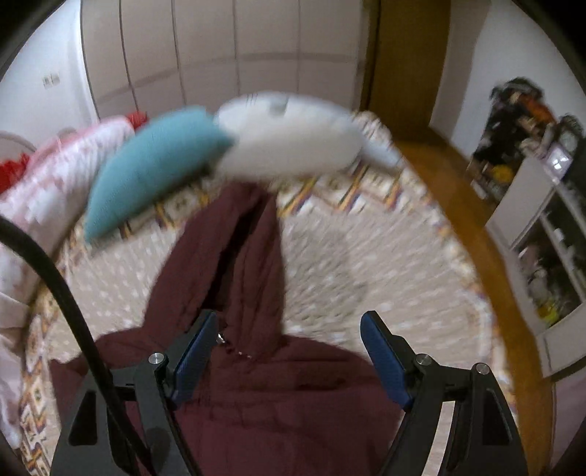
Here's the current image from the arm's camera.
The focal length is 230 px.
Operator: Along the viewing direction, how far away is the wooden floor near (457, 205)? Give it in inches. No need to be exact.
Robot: 53 inches
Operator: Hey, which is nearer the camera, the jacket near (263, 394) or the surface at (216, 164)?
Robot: the jacket near (263, 394)
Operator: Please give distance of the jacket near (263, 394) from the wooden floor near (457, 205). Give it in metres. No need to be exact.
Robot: 1.83 metres
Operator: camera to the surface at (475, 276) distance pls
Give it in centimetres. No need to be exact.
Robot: 36 centimetres
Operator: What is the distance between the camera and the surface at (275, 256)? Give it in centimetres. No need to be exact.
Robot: 34 centimetres
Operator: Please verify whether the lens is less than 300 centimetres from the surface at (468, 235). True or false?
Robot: true
